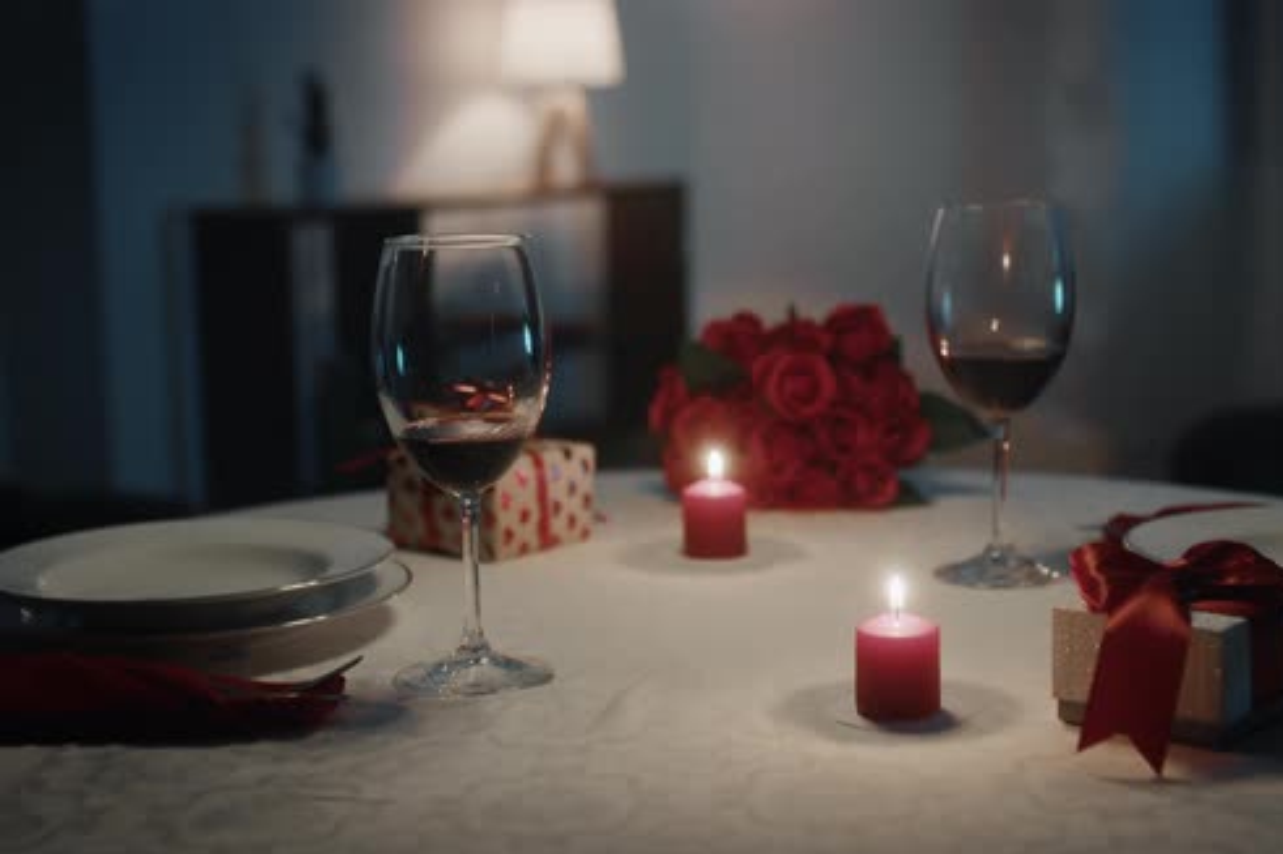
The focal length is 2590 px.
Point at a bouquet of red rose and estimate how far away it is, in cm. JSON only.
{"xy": [803, 411], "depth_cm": 165.1}
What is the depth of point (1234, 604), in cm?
113.3
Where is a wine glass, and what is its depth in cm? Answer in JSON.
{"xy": [461, 403], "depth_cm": 122.1}
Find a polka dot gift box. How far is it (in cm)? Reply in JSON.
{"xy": [505, 505], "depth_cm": 149.5}
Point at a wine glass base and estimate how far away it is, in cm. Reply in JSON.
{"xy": [471, 675], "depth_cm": 123.1}
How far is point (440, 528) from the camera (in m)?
1.522
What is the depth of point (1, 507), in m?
2.279
